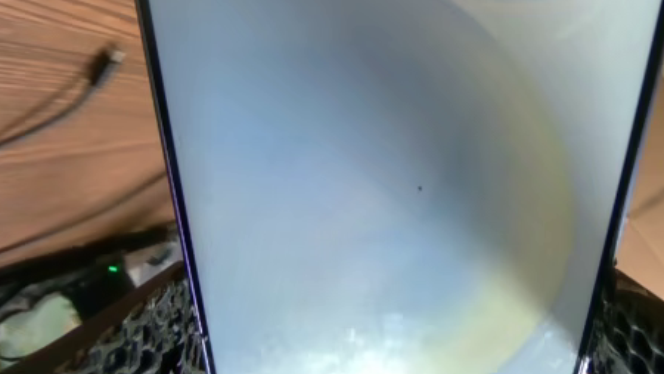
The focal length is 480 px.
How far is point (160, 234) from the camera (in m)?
0.657
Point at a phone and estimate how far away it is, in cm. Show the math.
Location: (407, 2)
Edges: (160, 118), (645, 118)
Span in the image = 645 - 160 = 485 px
Real span ≈ 7.6 cm
Distance = focal length × real span / span in the image = 480 × 7.6 / 485 = 7.5 cm
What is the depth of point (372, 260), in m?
0.086
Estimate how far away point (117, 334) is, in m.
0.065
